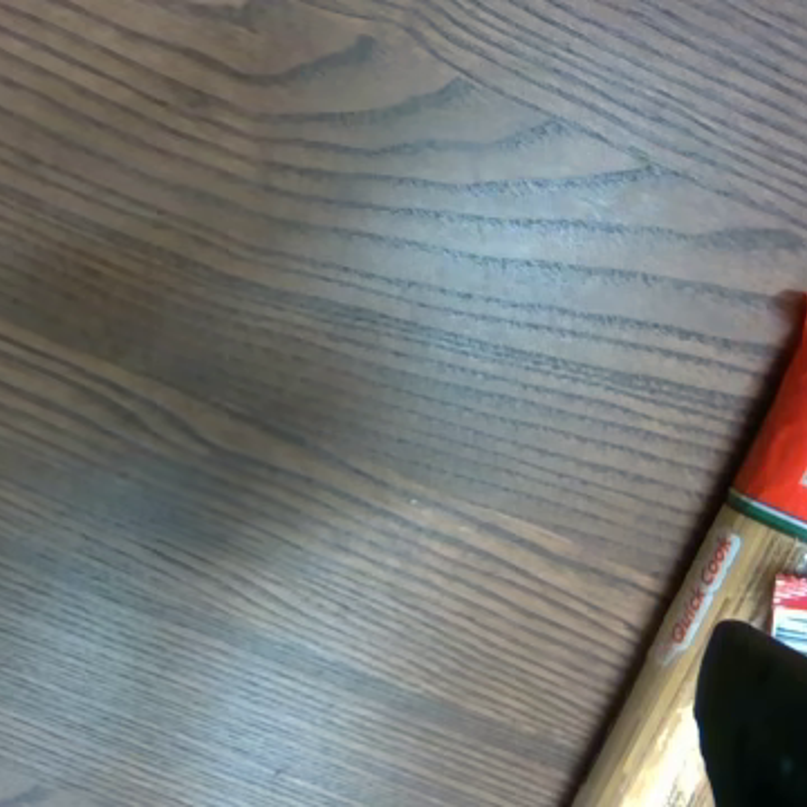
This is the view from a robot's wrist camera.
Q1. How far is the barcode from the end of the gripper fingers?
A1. It measures 19.2 centimetres.

